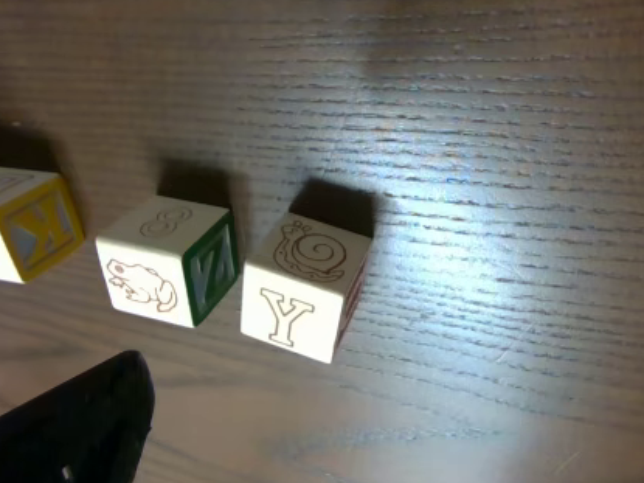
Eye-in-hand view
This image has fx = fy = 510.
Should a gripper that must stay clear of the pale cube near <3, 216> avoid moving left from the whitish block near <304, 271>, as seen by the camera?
yes
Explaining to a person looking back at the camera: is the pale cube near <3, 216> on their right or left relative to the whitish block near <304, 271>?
right
